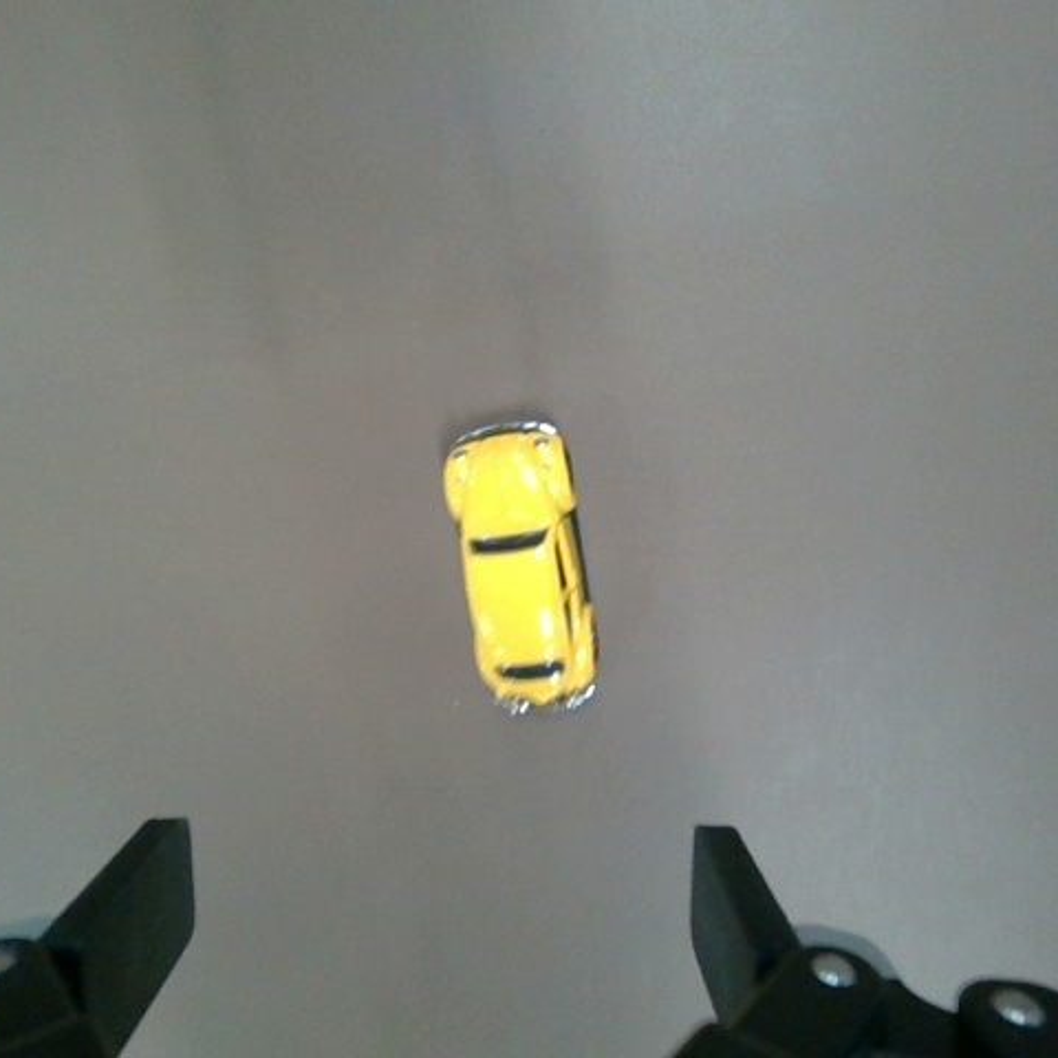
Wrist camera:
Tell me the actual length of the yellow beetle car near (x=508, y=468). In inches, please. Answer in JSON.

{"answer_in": 4.4}

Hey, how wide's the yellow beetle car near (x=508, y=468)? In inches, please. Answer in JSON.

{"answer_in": 1.8}

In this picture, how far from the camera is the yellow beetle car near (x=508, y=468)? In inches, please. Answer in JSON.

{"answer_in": 12.3}

